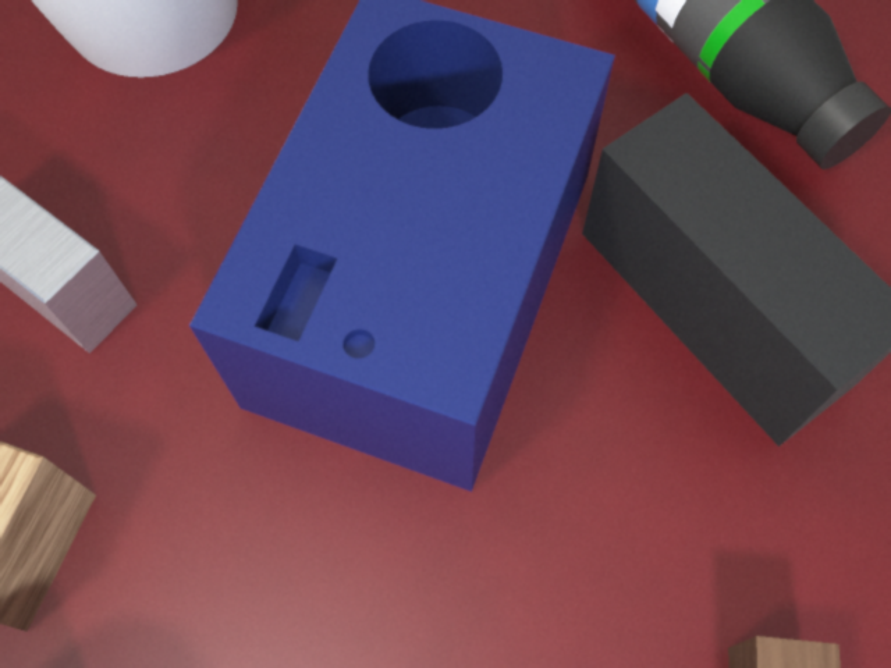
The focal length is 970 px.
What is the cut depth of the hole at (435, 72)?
About 4.4 centimeters
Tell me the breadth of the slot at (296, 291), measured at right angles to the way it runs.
About 1.3 centimeters
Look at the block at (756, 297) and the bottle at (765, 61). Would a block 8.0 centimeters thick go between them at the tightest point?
Nope
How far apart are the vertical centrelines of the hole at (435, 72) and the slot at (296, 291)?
About 8.4 centimeters
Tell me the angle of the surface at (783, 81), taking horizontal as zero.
About 53 deg
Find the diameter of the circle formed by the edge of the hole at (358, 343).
About 0.9 centimeters
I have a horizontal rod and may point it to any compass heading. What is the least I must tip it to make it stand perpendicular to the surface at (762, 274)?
About 90 deg
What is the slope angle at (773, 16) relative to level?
About 15 deg
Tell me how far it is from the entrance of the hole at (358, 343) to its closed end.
About 0.4 centimeters
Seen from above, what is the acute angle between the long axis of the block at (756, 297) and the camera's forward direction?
About 35 deg
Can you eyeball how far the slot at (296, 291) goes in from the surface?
About 1.1 centimeters
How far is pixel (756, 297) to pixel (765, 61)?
About 10.4 centimeters
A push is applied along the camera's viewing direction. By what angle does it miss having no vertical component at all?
About 66 deg
